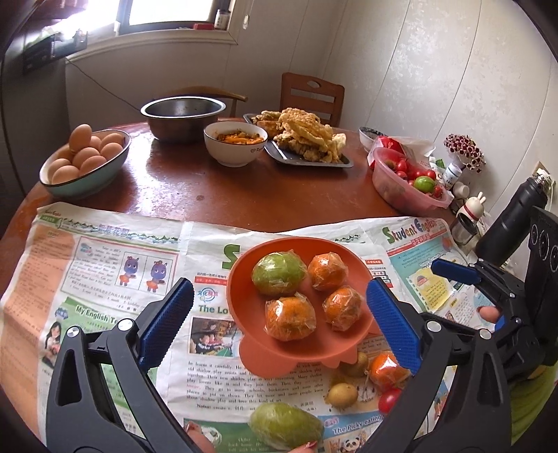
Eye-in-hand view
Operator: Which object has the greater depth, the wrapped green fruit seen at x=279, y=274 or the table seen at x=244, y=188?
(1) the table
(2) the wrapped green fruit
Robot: (1) the table
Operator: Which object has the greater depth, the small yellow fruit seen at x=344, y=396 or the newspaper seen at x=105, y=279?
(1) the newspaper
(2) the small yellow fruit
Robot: (1) the newspaper
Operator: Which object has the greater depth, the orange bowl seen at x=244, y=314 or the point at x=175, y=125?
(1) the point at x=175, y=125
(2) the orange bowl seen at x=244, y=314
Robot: (1) the point at x=175, y=125
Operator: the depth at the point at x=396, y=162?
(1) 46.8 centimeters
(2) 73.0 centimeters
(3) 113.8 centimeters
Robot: (1) 46.8 centimeters
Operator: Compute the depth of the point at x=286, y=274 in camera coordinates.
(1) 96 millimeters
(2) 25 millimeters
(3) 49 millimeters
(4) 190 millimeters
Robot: (4) 190 millimeters
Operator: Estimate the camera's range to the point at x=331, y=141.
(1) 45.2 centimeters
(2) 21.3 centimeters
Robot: (1) 45.2 centimeters
